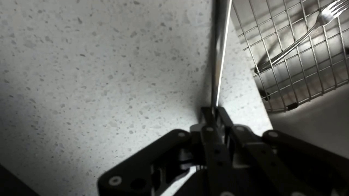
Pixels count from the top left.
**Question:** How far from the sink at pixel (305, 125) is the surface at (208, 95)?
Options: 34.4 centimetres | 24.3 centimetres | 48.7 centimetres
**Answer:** 34.4 centimetres

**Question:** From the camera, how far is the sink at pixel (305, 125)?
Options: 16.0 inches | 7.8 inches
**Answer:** 16.0 inches

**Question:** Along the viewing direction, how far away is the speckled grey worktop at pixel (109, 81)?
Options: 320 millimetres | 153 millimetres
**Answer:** 153 millimetres

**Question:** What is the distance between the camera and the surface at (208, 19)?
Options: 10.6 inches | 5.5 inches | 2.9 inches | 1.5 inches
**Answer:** 5.5 inches

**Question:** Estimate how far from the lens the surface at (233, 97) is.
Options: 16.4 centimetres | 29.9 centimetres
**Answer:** 16.4 centimetres

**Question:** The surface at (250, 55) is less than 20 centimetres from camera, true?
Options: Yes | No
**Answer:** No

